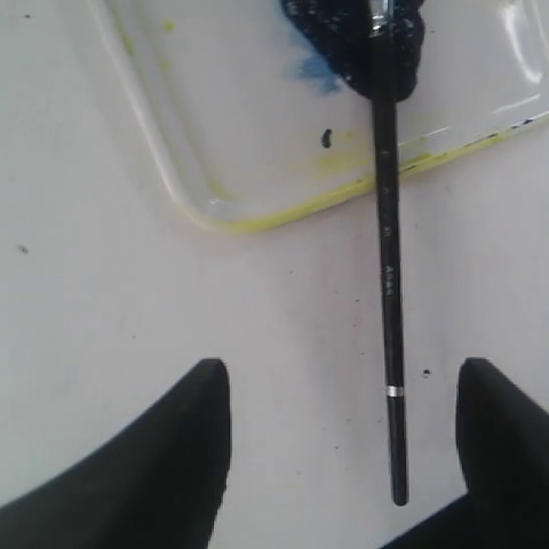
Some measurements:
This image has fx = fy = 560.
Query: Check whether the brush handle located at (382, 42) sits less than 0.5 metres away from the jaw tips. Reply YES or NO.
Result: YES
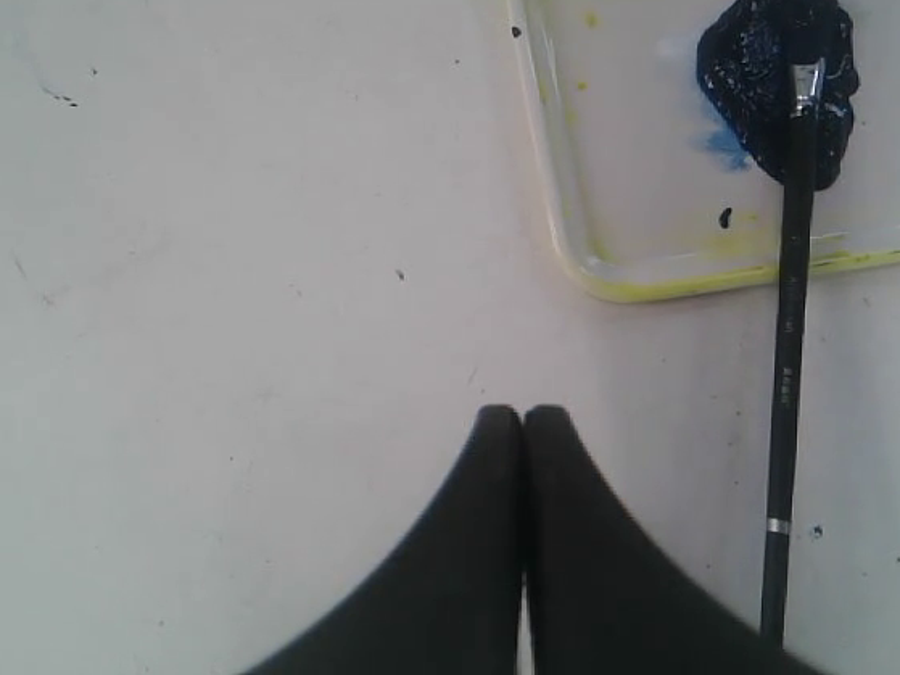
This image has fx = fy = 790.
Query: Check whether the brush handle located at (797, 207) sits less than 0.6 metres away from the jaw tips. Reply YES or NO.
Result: YES
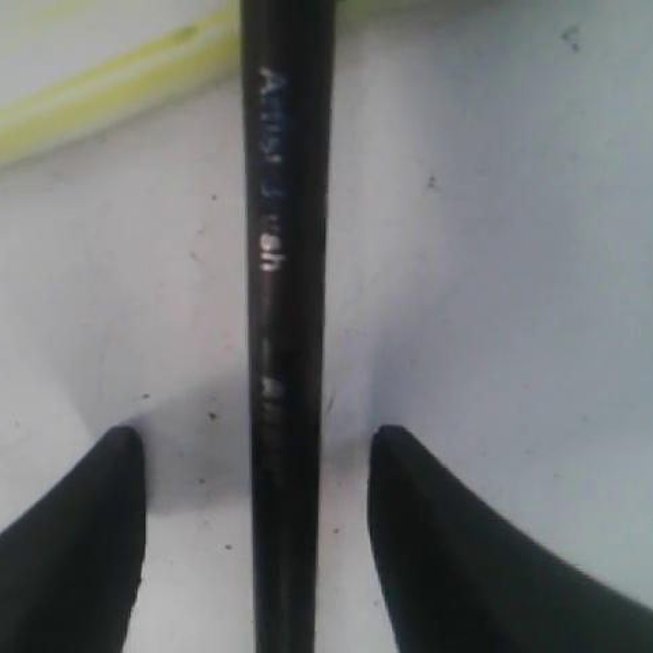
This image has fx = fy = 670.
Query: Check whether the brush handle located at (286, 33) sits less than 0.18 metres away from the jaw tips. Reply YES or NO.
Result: YES
